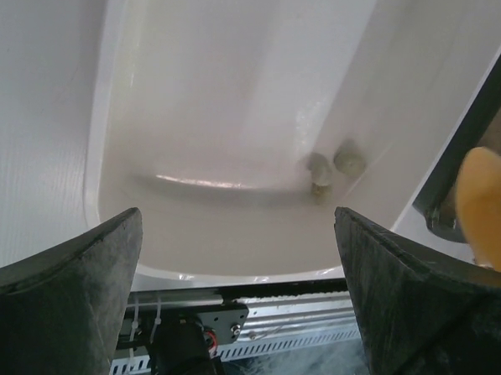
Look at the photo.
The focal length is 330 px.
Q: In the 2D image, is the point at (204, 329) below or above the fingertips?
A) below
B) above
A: A
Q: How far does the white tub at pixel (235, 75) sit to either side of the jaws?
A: Left: 0.3 centimeters
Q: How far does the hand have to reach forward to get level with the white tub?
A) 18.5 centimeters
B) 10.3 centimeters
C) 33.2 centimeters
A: A
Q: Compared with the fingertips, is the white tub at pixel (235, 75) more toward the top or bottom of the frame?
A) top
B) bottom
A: A
